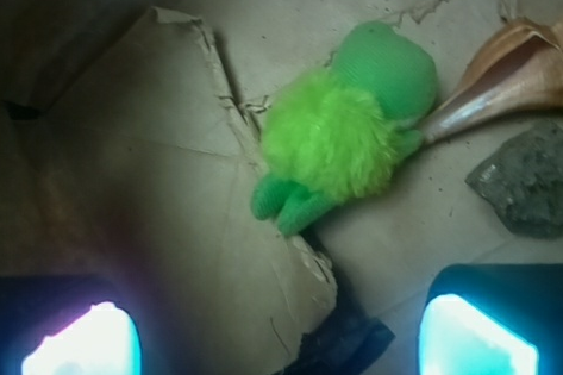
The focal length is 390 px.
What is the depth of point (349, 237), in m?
0.15
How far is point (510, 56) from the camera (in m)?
0.12
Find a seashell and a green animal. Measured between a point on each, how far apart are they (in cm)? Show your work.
Seashell: at (532, 68), depth ≈ 11.5 cm
Green animal: at (338, 133), depth ≈ 11.9 cm
Gap in the image plane ≈ 6.2 cm
Depth gap = 11.9 − 11.5 = 0.4 cm
Straight-line distance = √(gap in the image plane² + depth gap²) = √(6.2² + 0.4²) = 6.2 cm
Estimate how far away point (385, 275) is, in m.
0.14
